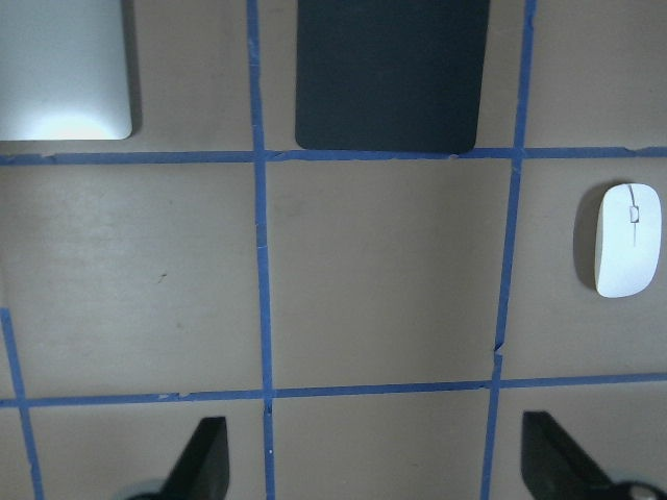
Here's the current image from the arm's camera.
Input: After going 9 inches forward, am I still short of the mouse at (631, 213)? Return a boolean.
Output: true
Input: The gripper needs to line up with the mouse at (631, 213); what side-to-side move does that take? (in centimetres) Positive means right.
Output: 26
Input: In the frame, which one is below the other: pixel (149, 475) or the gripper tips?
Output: pixel (149, 475)
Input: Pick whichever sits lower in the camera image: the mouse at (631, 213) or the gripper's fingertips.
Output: the gripper's fingertips
